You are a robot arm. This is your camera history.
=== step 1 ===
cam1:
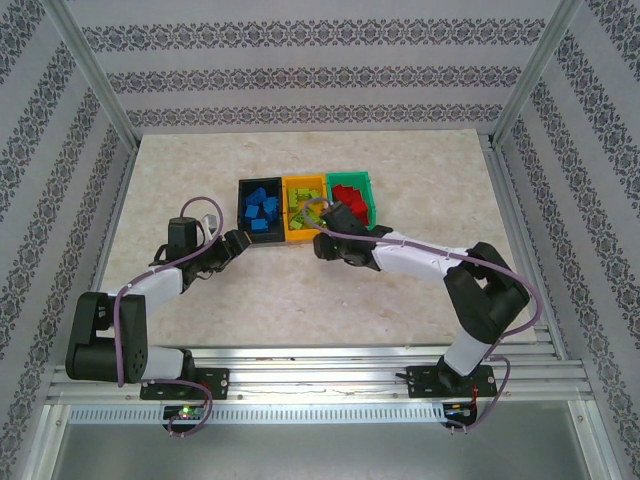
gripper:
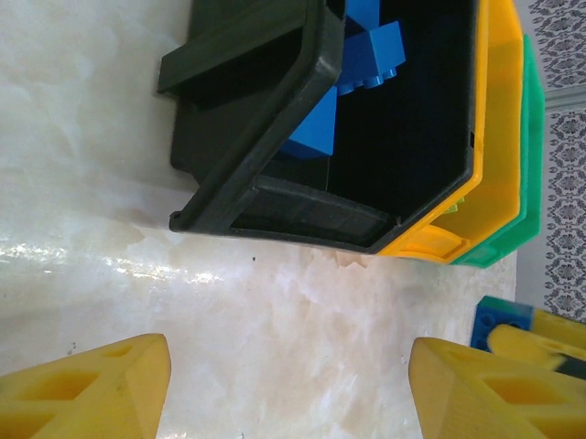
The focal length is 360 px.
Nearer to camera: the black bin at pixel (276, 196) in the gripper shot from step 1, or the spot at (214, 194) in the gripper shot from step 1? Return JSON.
{"estimate": "spot at (214, 194) in the gripper shot from step 1"}
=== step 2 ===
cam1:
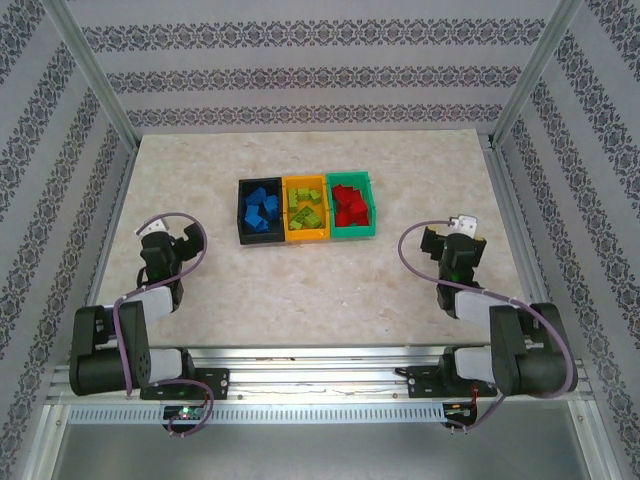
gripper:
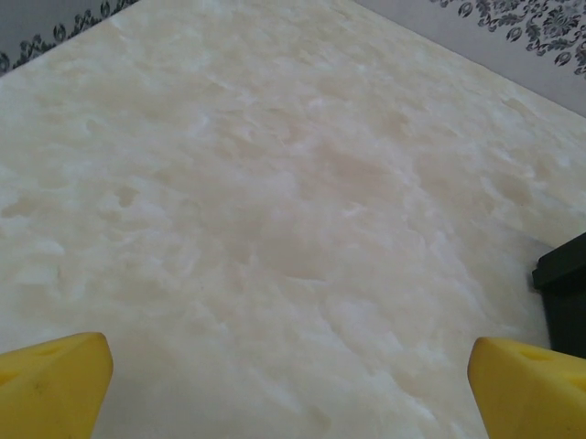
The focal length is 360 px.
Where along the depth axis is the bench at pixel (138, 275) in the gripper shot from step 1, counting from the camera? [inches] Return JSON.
{"estimate_in": 5.1}
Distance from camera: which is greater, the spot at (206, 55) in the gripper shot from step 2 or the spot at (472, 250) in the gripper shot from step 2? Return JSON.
{"estimate": "spot at (206, 55) in the gripper shot from step 2"}
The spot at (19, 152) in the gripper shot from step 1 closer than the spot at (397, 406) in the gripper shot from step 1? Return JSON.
{"estimate": true}
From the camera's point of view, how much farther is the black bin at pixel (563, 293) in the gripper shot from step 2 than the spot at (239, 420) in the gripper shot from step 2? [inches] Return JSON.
{"estimate_in": 2.9}
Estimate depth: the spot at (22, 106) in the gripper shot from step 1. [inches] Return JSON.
{"estimate_in": 4.1}
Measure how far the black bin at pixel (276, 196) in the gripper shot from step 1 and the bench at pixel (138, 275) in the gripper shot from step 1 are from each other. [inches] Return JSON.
{"estimate_in": 2.3}
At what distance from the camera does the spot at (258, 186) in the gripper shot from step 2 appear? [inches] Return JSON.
{"estimate_in": 8.8}
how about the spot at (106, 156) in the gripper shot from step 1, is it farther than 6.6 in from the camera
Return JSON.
{"estimate": false}
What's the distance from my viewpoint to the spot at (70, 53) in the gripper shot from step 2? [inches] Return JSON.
{"estimate_in": 9.5}
